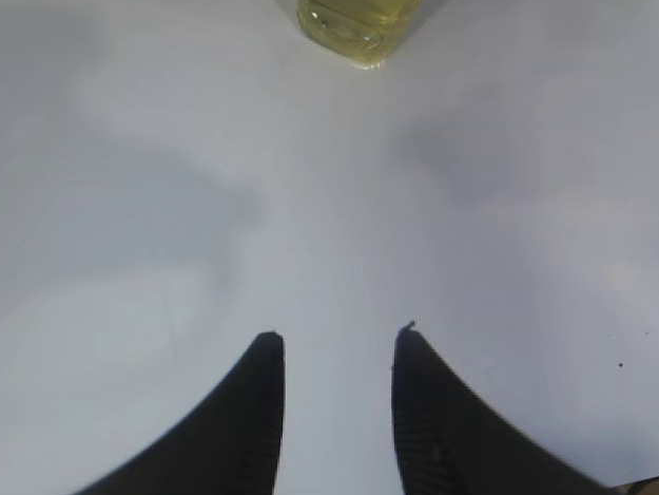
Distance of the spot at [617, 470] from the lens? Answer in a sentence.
The camera is separated from the spot at [617, 470] by 31.6 cm.
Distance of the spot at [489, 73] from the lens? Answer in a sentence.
The camera is separated from the spot at [489, 73] by 30.7 cm.
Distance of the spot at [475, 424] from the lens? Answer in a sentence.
The camera is separated from the spot at [475, 424] by 8.1 cm.
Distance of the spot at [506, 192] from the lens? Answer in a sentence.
The camera is separated from the spot at [506, 192] by 30.8 cm.
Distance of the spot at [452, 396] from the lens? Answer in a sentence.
The camera is separated from the spot at [452, 396] by 9.0 cm.
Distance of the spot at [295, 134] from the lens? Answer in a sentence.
The camera is separated from the spot at [295, 134] by 29.4 cm.
